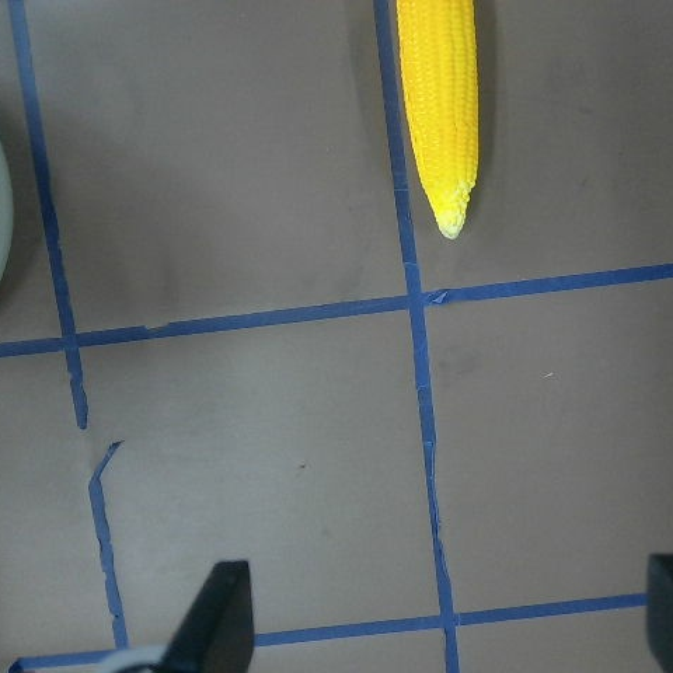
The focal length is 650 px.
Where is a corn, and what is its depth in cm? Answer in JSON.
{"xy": [436, 28], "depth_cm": 39.0}
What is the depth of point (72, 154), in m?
0.44
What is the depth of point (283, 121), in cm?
44.0
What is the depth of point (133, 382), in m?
0.46
